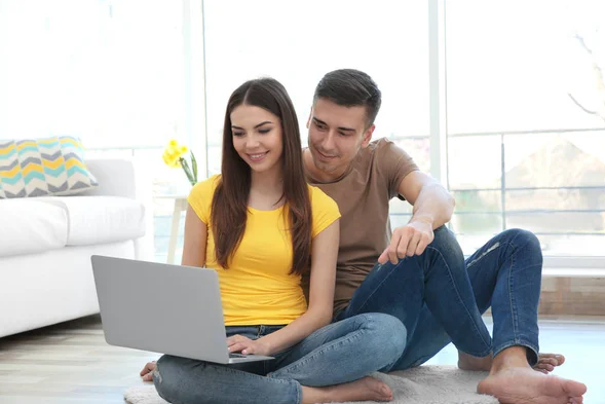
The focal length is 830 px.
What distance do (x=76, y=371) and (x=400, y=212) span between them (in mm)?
2596

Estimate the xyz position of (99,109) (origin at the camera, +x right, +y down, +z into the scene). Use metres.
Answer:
(-1.30, -0.59, 5.31)

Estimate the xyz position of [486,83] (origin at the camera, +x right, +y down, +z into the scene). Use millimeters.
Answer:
(975, -627, 4425)

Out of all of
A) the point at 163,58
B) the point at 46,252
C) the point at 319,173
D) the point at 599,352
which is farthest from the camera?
the point at 163,58

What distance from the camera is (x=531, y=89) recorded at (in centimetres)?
436

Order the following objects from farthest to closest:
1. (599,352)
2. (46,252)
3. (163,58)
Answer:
(163,58) → (46,252) → (599,352)

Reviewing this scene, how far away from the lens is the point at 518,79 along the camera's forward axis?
4.36 metres

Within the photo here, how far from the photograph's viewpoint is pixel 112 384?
2.34m

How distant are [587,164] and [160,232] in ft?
8.97

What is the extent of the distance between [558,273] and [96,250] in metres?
2.03

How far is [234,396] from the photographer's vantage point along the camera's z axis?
1.82 meters

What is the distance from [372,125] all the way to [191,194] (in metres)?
0.52

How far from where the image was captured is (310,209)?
2.00 m

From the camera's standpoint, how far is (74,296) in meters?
3.37

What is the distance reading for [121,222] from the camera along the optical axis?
143 inches

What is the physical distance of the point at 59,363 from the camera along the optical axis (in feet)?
8.89

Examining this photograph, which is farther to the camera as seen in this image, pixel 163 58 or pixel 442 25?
pixel 163 58

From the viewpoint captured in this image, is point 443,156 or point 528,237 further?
point 443,156

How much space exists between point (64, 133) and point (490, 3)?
9.10ft

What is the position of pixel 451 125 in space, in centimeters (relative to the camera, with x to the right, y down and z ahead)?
(80, -41, 450)

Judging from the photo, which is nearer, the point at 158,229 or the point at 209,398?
the point at 209,398

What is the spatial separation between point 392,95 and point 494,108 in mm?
552

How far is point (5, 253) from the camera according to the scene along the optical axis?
2.96 m
